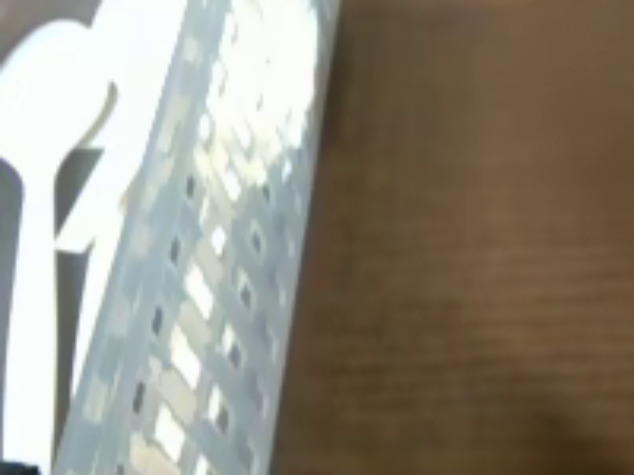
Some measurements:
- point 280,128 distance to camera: 9.8 in
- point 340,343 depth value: 9.8 in
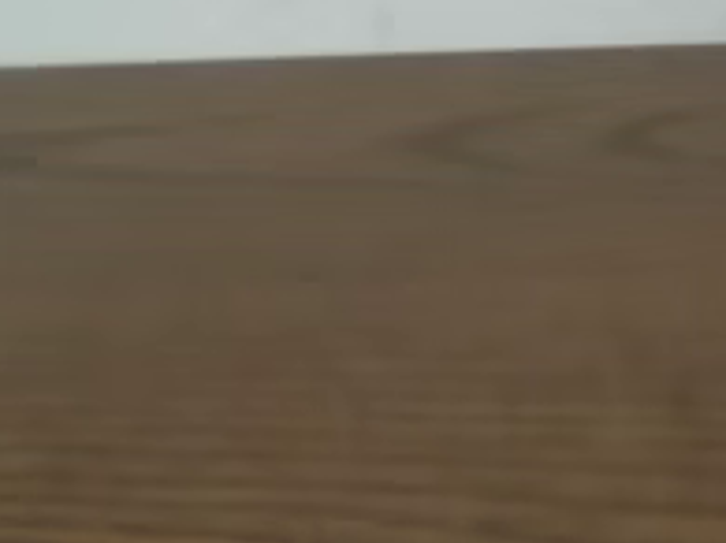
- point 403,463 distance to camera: 14.3 in
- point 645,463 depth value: 13.8 in
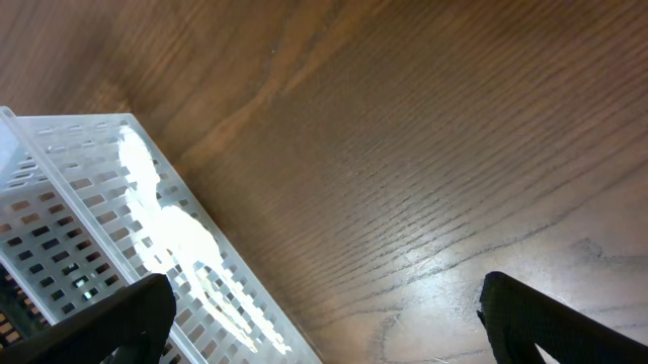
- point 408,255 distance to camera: 9.1 in
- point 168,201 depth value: 10.0 in
